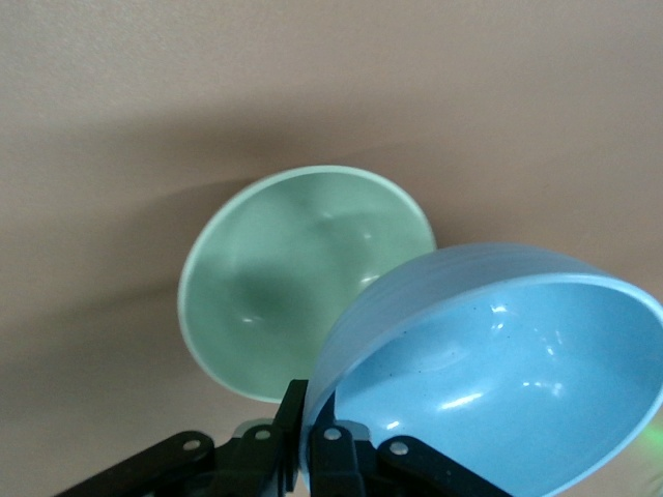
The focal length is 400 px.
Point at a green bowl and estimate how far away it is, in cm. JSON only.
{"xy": [295, 245], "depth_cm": 24.8}
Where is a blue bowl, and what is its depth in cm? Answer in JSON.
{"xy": [512, 356], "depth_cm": 17.2}
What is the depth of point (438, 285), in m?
0.113
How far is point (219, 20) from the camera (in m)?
0.193
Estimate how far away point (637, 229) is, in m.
0.356
